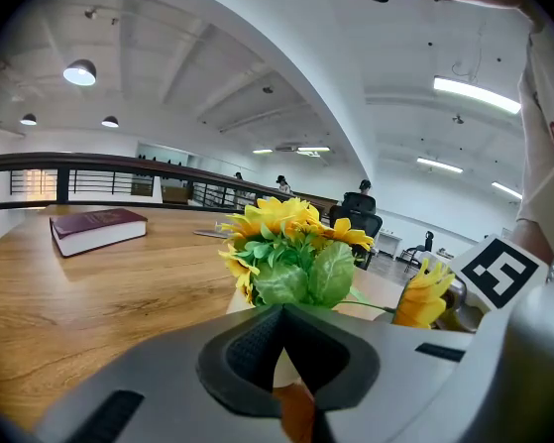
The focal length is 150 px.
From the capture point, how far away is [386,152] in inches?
150.93

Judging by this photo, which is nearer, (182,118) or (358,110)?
(358,110)

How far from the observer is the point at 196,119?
4569 mm

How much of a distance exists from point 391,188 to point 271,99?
4.431 m

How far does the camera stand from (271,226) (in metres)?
0.143

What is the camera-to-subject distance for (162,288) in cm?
18.4

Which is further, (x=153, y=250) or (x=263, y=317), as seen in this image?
(x=153, y=250)

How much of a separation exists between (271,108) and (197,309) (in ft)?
15.315

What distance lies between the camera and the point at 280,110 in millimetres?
3478

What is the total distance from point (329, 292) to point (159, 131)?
6.302 m

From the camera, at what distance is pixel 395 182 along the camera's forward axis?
4032mm

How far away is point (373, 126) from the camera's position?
2909 millimetres

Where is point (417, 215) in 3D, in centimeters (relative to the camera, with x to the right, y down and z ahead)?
(446.3, -27.1, 369.1)

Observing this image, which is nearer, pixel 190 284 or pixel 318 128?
pixel 190 284

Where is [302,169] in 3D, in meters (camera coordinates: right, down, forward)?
(0.960, -1.958, 5.481)

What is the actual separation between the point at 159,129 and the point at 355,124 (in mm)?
5666

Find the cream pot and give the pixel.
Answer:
(238, 299)

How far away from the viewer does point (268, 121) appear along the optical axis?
13.534 feet
